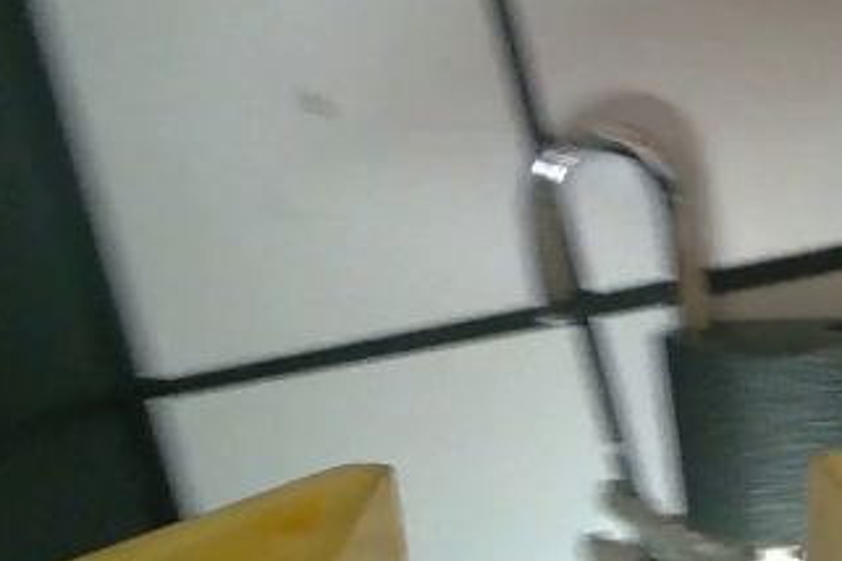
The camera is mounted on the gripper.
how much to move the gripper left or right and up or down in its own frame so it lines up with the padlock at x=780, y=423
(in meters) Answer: You'd move 0.024 meters right and 0.022 meters down.
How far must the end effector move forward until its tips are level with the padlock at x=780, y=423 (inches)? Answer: Around 1.4 inches forward.
